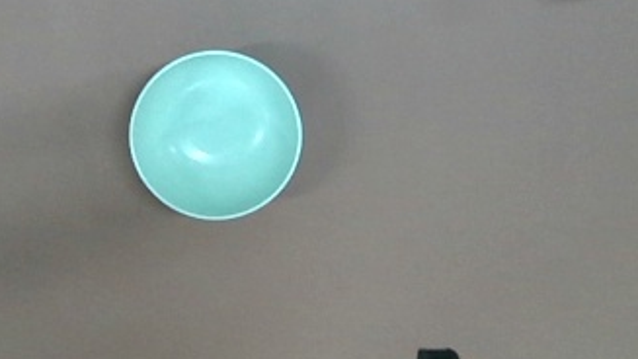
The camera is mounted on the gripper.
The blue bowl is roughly 13.8 cm across.
